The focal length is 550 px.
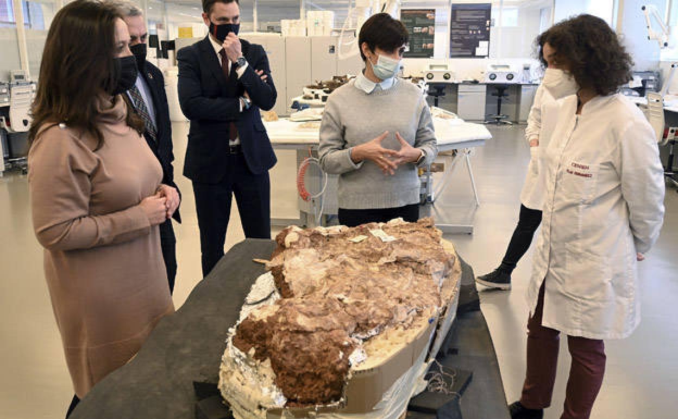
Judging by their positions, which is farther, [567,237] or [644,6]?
[644,6]

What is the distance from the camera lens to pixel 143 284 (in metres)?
1.53

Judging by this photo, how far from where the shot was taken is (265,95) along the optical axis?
2379mm

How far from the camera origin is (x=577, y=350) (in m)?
1.77

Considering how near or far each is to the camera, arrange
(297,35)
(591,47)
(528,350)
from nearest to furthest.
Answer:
(591,47)
(528,350)
(297,35)

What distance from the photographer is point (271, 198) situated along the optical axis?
5.33 metres

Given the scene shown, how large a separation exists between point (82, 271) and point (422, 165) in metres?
1.25

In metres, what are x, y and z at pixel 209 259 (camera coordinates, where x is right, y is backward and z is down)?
(-0.60, -2.58, 0.23)

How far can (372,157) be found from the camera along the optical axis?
2014mm

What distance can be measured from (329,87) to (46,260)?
15.9 feet

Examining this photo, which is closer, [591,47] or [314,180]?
[591,47]

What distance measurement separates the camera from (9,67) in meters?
7.56

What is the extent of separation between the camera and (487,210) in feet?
16.7

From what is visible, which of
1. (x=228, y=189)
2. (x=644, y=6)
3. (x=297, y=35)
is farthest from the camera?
(x=297, y=35)

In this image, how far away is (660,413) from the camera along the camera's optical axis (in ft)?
7.16

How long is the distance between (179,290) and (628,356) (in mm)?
2429

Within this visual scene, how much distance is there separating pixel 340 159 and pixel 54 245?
105 centimetres

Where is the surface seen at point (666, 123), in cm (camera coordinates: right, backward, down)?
(391, -661, -102)

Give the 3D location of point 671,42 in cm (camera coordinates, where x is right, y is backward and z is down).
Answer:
(503, -838, -252)

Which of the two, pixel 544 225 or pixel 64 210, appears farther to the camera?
pixel 544 225

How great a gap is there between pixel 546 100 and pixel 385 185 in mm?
1194

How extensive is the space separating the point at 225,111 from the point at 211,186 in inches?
13.5

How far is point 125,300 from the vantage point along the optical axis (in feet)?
4.87
